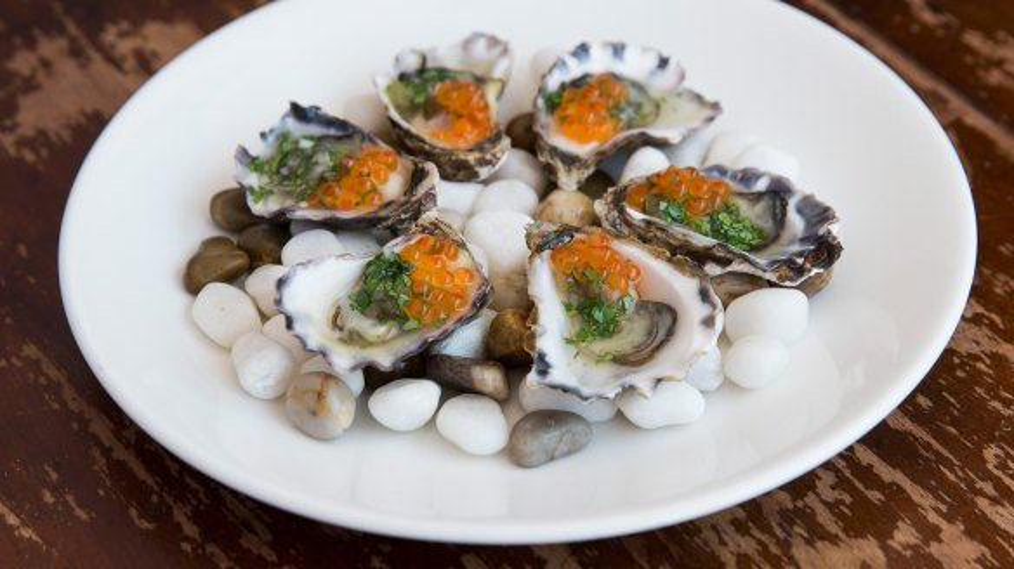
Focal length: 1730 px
Could you tell me how long the oyster at 728,222 is in the real world (metres)? Number only.
0.083
The gray pebble at 547,438 — real length (metres)? Number only.
0.026
